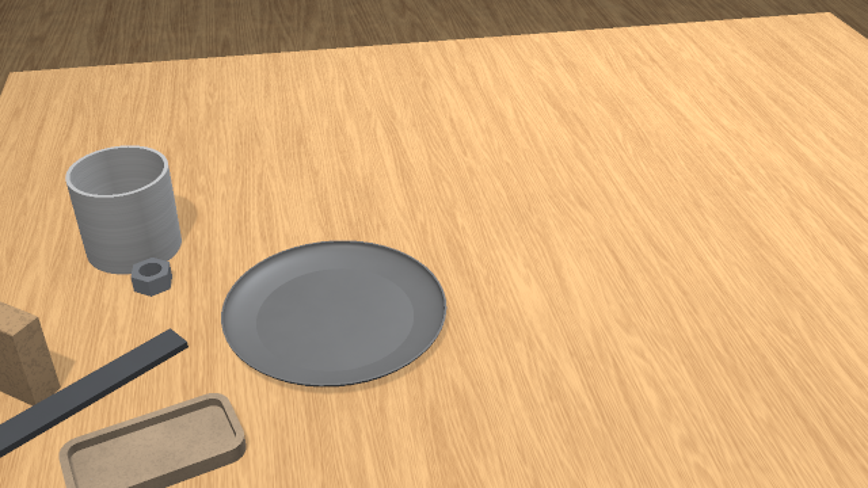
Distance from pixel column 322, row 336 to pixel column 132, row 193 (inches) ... 8.3
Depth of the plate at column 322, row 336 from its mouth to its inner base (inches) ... 0.5
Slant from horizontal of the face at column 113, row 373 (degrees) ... 0
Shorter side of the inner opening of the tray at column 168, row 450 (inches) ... 2.0
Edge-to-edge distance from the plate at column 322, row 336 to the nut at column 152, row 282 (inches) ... 2.4
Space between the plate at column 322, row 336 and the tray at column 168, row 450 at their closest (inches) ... 1.4
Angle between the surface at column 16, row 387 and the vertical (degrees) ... 0
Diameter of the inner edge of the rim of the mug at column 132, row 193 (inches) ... 3.3
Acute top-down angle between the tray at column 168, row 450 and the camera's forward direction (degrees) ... 62
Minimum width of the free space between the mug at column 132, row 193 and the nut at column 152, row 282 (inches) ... 0.2
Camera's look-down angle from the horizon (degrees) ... 36
